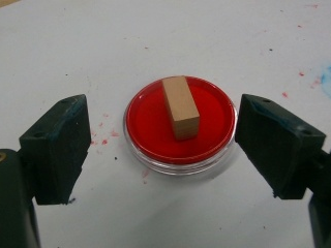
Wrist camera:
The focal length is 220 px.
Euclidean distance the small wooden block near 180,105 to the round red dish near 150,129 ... 0.031 metres.
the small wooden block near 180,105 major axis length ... 0.041 metres.
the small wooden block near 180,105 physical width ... 0.016 metres.
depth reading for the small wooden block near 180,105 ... 0.133 metres.
